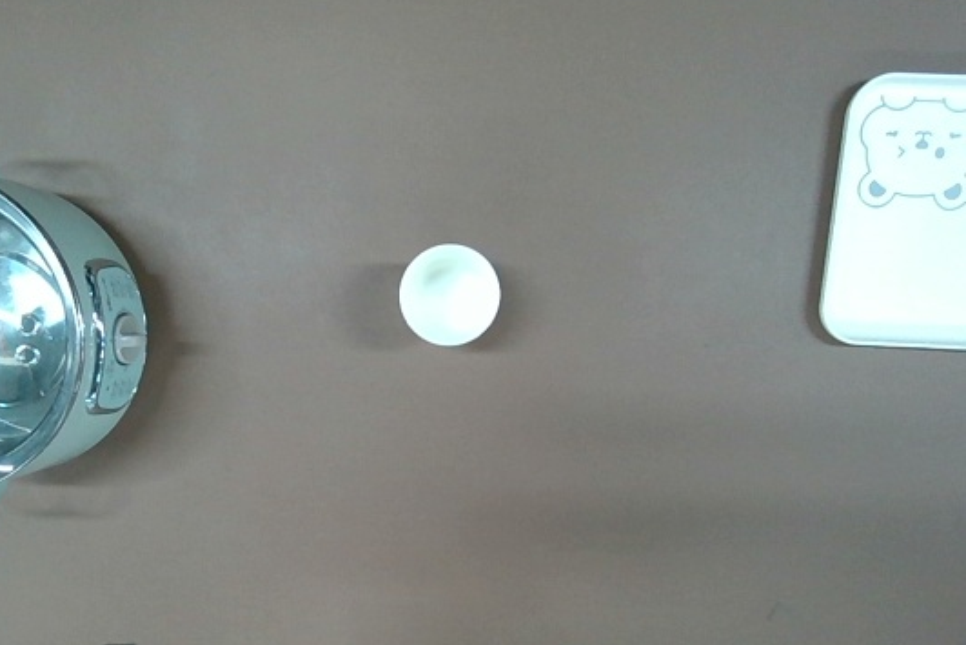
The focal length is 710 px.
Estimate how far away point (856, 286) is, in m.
0.594
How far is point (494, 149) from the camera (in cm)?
60.3
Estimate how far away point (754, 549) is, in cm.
64.1
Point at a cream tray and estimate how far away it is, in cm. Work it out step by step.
Location: (901, 233)
Edge pixels: (891, 73), (891, 346)
Span in the image = 346 − 73 = 273 px
True span ≈ 22.3 cm
Distance from the camera = focal length × true span / span in the image = 710 × 22.3 / 273 = 58.0 cm
